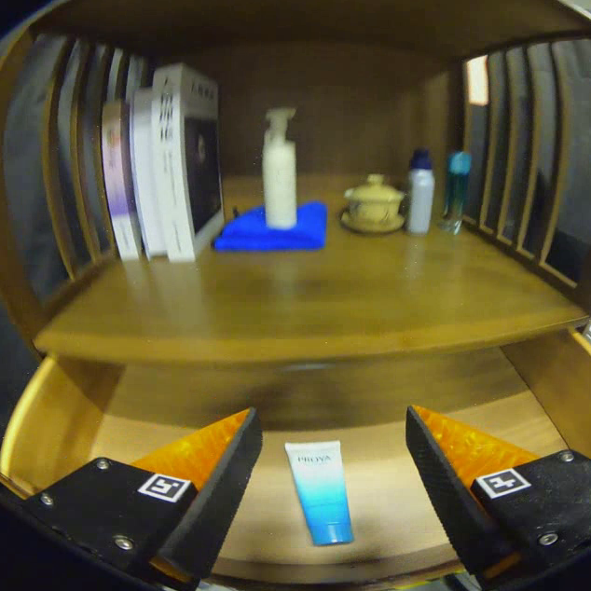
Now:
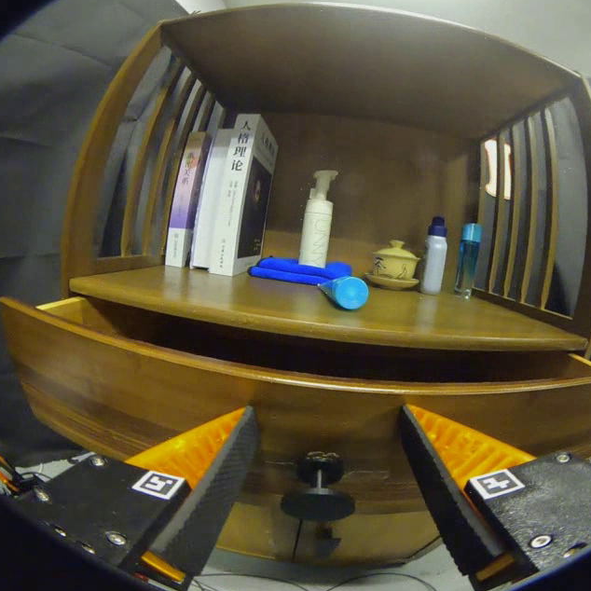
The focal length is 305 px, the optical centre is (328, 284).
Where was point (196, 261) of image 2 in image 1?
[151, 249]
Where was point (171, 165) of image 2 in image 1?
[89, 154]
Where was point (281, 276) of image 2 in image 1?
[249, 246]
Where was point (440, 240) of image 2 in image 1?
[425, 176]
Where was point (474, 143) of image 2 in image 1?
[456, 60]
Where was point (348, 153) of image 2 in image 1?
[304, 77]
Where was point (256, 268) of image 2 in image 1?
[220, 241]
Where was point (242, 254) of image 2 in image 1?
[200, 225]
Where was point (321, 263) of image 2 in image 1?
[291, 217]
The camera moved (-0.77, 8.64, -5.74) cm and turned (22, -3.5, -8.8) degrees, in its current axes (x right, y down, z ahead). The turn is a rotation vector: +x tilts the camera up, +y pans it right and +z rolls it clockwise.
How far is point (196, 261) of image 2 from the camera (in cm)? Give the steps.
Same point in image 1: (151, 249)
Lens distortion: too large to triangulate
Depth ≈ 40.5 cm
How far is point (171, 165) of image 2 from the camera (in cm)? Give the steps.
Same point in image 1: (89, 154)
Lens distortion: too large to triangulate
Depth ≈ 37.0 cm
